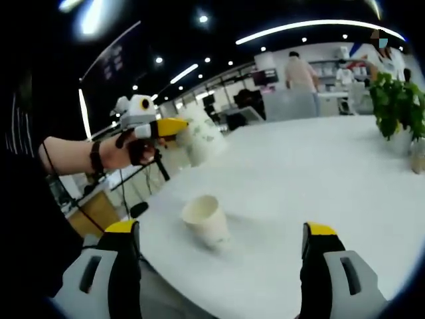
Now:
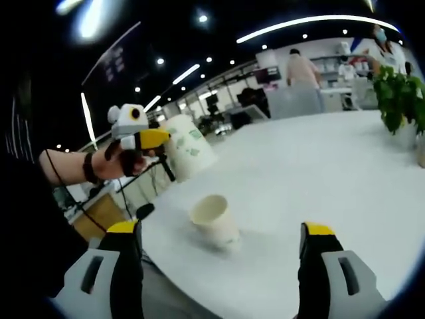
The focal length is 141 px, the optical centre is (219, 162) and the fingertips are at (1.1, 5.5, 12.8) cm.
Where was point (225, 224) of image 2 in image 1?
[215, 224]
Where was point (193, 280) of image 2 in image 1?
[186, 278]
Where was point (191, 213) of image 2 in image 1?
[183, 212]
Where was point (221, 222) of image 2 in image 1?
[211, 221]
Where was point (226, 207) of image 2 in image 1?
[216, 207]
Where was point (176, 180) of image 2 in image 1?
[172, 178]
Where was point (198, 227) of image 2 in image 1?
[189, 226]
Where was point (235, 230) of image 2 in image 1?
[226, 230]
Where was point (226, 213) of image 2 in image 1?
[217, 213]
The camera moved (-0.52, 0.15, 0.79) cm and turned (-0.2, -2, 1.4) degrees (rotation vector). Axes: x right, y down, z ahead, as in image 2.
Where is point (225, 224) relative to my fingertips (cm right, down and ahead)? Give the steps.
Same point in image 1: (215, 224)
Lens distortion: small
Without the rotation = (215, 224) rotated by (0.2, 2, -1.4) degrees = (221, 223)
Disparity in x = 221 - 225 = -4 px, too small to triangulate
Depth by eye ≈ 21.3 cm
Right of the camera ≈ 0.9 cm
Down from the camera ≈ 10.2 cm
From the fingertips = (right, down, depth) - fingertips = (0.9, 10.2, 21.3) - (1.1, 5.5, 12.8) = (-0.2, 4.7, 8.5) cm
Between the fingers? no
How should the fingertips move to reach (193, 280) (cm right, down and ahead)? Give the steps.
Same point in image 1: (186, 278)
Lens distortion: too large to triangulate
Depth by eye ≈ 20.4 cm
Right of the camera ≈ -5.2 cm
Down from the camera ≈ 23.4 cm
From the fingertips = (right, down, depth) - fingertips = (-5.2, 23.4, 20.4) - (1.1, 5.5, 12.8) = (-6.3, 17.9, 7.6) cm
Between the fingers? no
